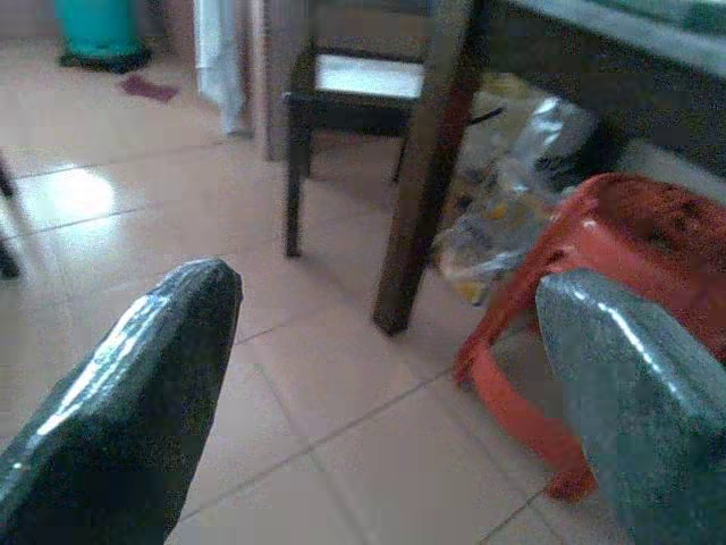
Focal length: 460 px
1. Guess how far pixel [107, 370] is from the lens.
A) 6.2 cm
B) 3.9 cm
A)
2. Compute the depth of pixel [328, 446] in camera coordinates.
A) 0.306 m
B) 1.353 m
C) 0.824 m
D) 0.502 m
C)
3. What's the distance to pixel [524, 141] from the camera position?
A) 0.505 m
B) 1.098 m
B)
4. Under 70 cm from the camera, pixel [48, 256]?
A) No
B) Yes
A)
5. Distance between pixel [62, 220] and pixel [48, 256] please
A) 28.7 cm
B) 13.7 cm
B)
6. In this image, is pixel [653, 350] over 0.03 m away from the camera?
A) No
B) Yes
B)
